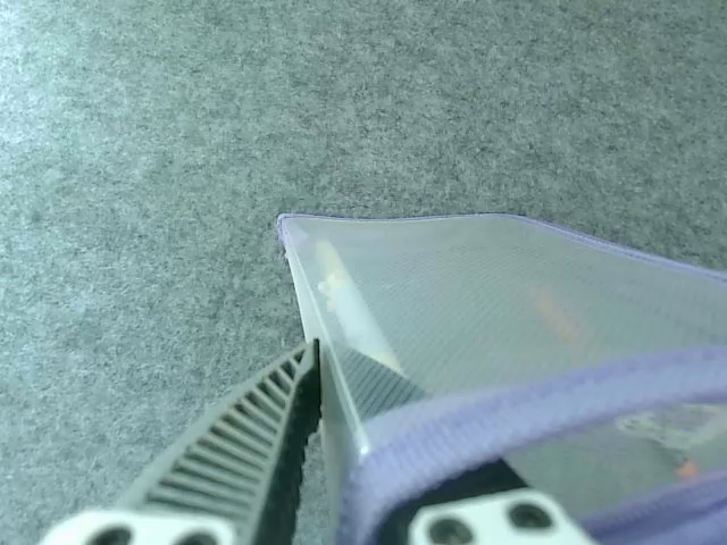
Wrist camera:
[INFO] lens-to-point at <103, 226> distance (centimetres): 26.8
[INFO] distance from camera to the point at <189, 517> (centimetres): 7.7
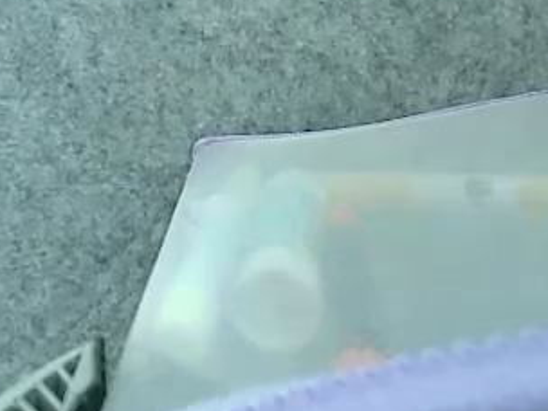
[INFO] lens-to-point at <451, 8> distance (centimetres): 31.1
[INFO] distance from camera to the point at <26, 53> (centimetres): 25.7
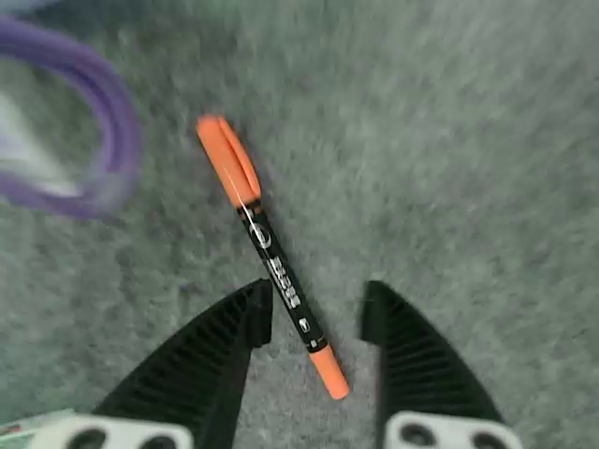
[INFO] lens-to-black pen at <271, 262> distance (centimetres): 18.3
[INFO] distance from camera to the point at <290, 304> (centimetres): 18.4
